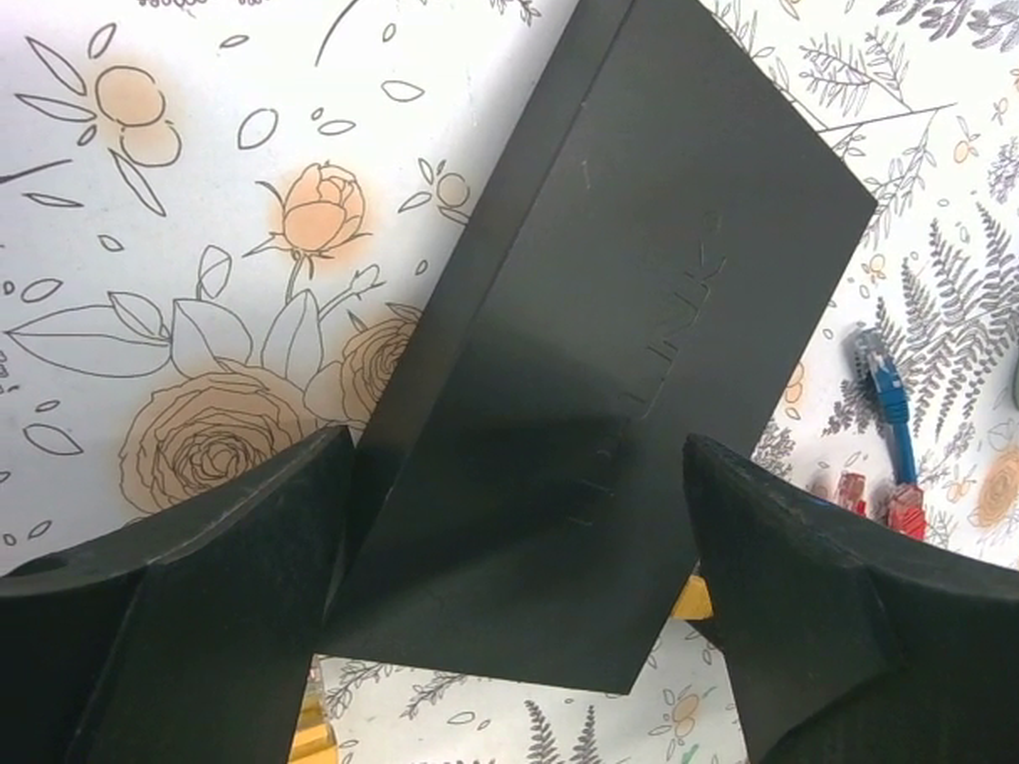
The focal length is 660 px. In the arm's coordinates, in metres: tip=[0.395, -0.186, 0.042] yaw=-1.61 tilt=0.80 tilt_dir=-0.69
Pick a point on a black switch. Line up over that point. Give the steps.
Black switch: pixel (621, 328)
Going straight down, the gripper lands at: (518, 446)
Error right in the image ≈ 0.024 m
Error up in the image ≈ 0.026 m
Image right, in the arm's axes = (cos(yaw), sin(yaw)) = (cos(-1.61), sin(-1.61)) = (-0.039, -0.999)
Image up, in the arm's axes = (-sin(yaw), cos(yaw)) = (0.999, -0.039)
Move = error right × image right + error up × image up = 0.024 × (-0.039, -0.999) + 0.026 × (0.999, -0.039) = (0.025, -0.025) m
Goal = tip + move = (0.395, -0.186) + (0.025, -0.025) = (0.420, -0.211) m
Length of the move = √(0.025² + (-0.025)²) = 0.035 m
Lined up before the move (within 0.02 m)? 0.035 ≥ 0.02, so no
